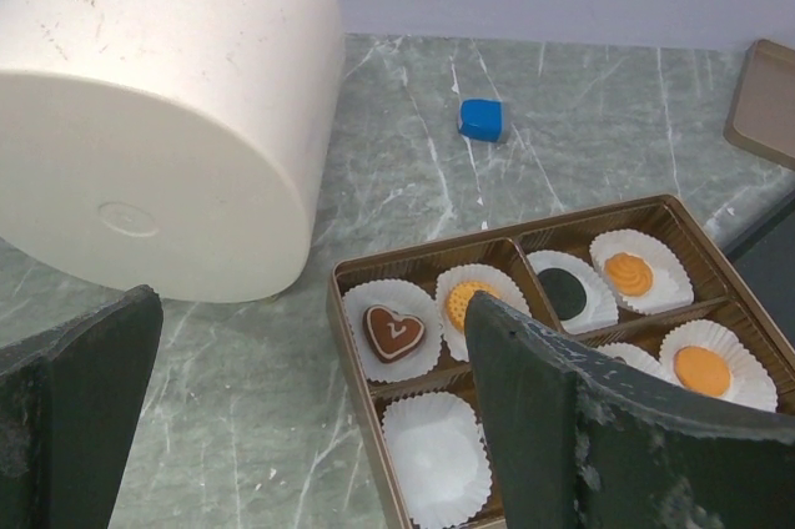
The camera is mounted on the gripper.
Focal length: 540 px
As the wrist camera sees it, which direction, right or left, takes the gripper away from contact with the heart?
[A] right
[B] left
B
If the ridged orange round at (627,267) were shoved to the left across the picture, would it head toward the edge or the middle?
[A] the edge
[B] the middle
B
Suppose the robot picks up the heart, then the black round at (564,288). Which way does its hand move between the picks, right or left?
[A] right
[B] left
A
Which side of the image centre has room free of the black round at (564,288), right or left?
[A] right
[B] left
B
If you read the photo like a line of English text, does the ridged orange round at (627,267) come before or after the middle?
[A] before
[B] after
B
